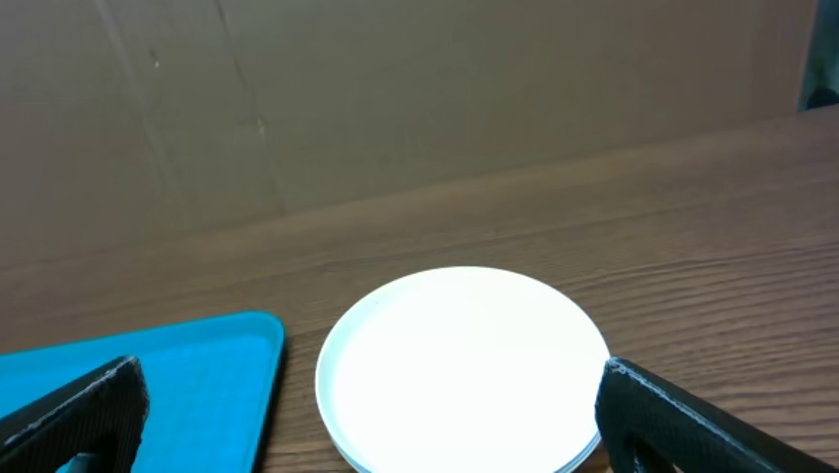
Is the gripper going to be short of the white plate seen at (x=463, y=358) even after moving 10 cm in the direction it points?
a. Yes b. No
Answer:
a
Estimate the straight-line distance from the gripper tips to the light blue plate seen at (x=210, y=358).
a. 142.0 cm b. 285.2 cm c. 70.7 cm d. 35.2 cm
Answer:
d
Which way, and how far, should the hand shift sideways to be centered on the white plate seen at (x=463, y=358)?
a. right 6.5 cm b. left 6.5 cm
Answer:
a
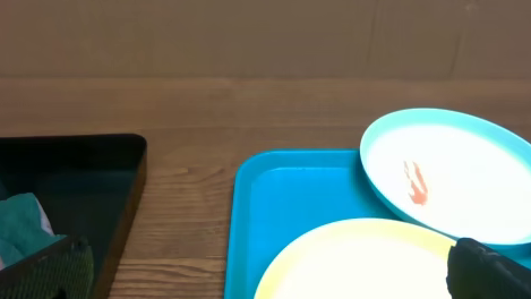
Is the gripper going to be short of the light blue plate seen at (x=424, y=117) even after moving 60 cm in the direction it points?
a. No b. Yes
Answer:
a
Estimate the straight-line distance from the gripper tips to the yellow-green plate seen at (x=358, y=272).
a. 21.4 cm b. 30.2 cm c. 15.1 cm d. 10.7 cm
Answer:
a
Which way, and how far, should the hand shift sideways to be centered on the green sponge?
a. right 20.3 cm b. left 20.3 cm
Answer:
b
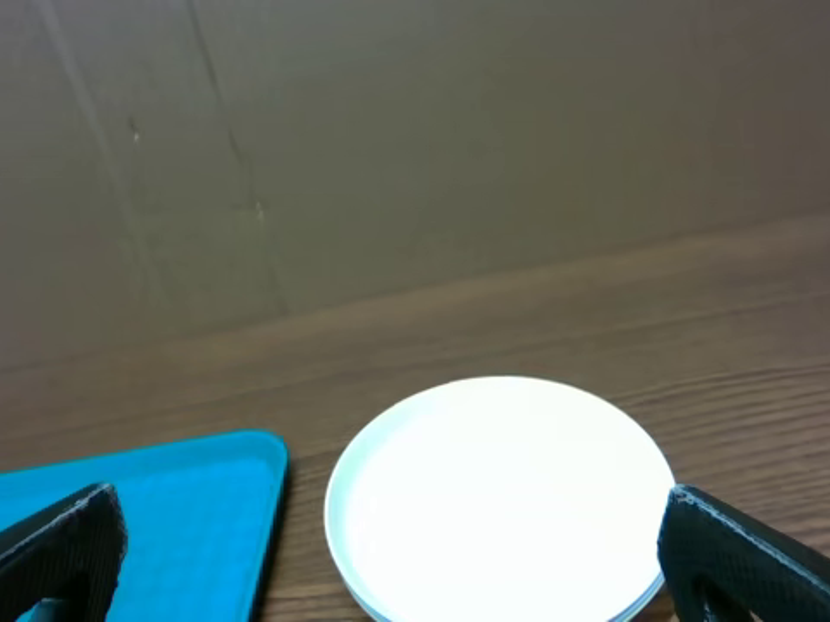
Is the gripper going to be short of the white plate seen at (x=500, y=482) even after moving 8.9 cm in the direction it points?
a. No b. Yes
Answer:
b
Estimate the straight-line distance from the gripper tips to the light blue plate seen at (x=199, y=486).
a. 3.5 cm b. 7.5 cm c. 16.3 cm d. 35.2 cm
Answer:
d
Which way, and how far, should the hand shift sideways to be centered on the white plate seen at (x=500, y=482)?
a. left 6.6 cm b. right 6.6 cm
Answer:
b
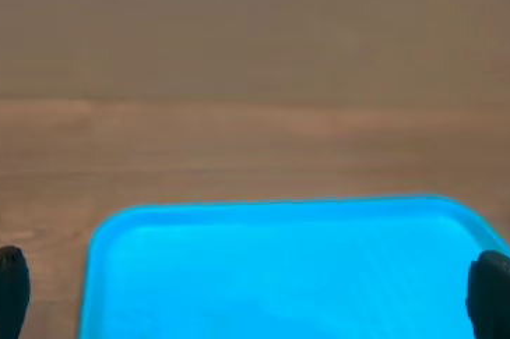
Is the gripper going to be short of the light blue plate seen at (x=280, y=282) even after moving 10 cm in the direction it points?
a. Yes b. No
Answer:
a
Which way, and how far, should the hand shift sideways to be centered on the light blue plate?
a. right 2.8 cm b. left 2.8 cm
Answer:
a
